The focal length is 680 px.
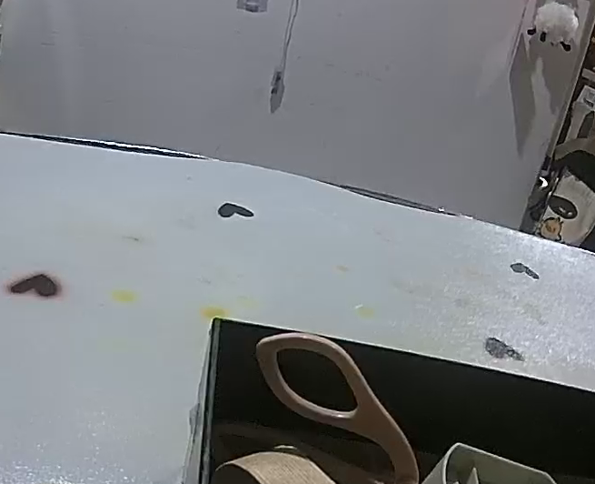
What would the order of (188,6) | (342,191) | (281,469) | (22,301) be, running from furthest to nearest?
1. (188,6)
2. (342,191)
3. (22,301)
4. (281,469)

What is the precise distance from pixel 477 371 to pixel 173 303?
0.628 feet

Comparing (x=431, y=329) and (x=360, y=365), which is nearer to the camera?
(x=360, y=365)

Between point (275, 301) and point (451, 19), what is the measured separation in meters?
1.059

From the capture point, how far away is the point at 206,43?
1.287m

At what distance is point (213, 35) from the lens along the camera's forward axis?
4.208 ft

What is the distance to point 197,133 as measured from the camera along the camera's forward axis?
4.410 ft

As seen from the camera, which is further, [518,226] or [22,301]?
[518,226]

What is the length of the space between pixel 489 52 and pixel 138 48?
690 millimetres

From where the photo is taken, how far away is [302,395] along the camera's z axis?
250 mm

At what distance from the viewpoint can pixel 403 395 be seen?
25.4 cm

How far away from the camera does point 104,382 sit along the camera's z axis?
11.79 inches

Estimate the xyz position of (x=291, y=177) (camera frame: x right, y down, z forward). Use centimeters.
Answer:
(-0.5, -6.1, 63.9)

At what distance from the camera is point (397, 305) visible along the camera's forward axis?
0.452 meters

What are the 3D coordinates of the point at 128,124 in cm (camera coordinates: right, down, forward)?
(-32.9, -24.5, 132.4)

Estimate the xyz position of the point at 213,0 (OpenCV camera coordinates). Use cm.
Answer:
(-14.7, -47.6, 125.7)

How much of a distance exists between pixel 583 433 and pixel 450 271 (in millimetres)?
269

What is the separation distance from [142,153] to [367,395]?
1.455 ft

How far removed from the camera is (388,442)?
233 millimetres

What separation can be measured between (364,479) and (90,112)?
1.206 metres

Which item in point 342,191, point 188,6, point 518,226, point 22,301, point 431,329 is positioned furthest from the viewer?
point 518,226

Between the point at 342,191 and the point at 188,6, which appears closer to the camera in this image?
the point at 342,191

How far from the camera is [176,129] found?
4.393 feet
